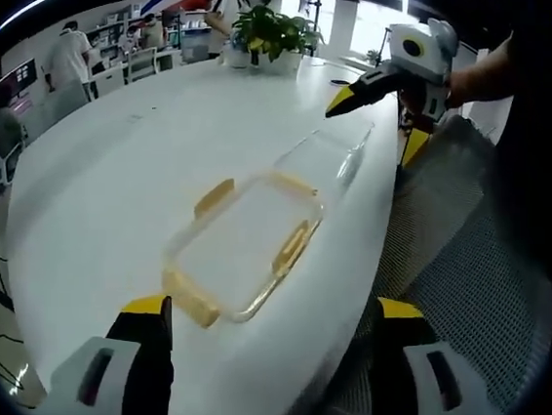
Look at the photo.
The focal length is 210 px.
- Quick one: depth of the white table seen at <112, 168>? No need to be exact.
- Approximately 0.27 m.
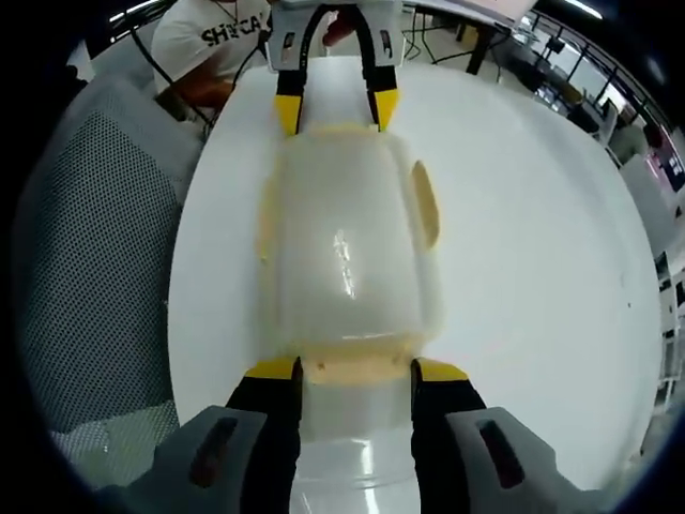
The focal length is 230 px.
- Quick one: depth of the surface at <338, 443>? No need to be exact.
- Approximately 0.11 m.
